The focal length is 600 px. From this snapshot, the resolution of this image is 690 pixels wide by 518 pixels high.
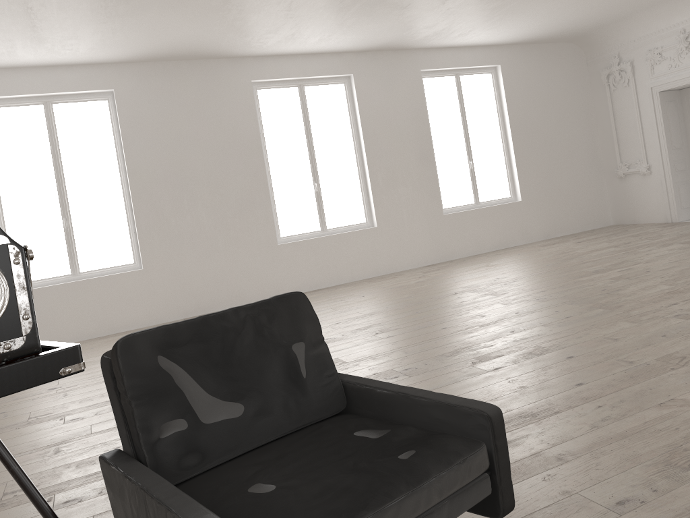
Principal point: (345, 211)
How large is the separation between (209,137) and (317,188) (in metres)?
1.93

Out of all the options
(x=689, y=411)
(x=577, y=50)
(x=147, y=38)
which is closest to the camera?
(x=689, y=411)

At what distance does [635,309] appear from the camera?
201 inches

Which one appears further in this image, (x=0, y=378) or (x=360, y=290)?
(x=360, y=290)

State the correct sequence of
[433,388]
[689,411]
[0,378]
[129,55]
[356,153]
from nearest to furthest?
[0,378] < [689,411] < [433,388] < [129,55] < [356,153]

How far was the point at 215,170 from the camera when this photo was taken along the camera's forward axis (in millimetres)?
9096

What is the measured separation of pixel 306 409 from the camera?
2.22 metres

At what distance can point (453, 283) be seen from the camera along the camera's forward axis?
26.4 ft

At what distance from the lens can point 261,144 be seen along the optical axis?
370 inches

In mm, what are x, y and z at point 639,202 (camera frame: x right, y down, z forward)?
(5752, -168, 11622)

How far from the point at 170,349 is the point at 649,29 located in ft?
37.3

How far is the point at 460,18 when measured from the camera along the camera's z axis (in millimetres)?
9123

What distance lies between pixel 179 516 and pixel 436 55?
10196 millimetres

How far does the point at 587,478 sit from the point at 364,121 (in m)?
8.14

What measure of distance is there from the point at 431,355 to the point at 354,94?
631 centimetres

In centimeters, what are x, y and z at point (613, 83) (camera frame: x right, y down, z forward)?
(530, -251, 1177)

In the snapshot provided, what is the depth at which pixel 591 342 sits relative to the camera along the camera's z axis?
4.36 meters

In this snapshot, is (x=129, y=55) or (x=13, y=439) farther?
(x=129, y=55)

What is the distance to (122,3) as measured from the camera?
254 inches

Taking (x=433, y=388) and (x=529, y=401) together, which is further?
(x=433, y=388)

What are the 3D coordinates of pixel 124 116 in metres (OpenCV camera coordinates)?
(-3.19, -1.37, 8.61)

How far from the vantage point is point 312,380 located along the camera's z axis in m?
2.29

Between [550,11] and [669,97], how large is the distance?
3.28m
